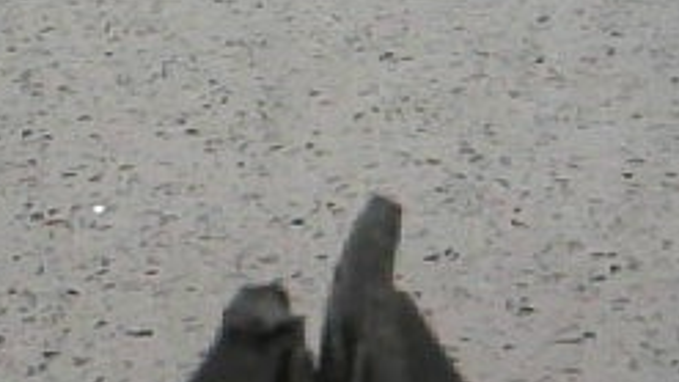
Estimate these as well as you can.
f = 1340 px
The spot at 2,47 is 0.0 inches above the countertop.
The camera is 5.7 inches above the countertop.
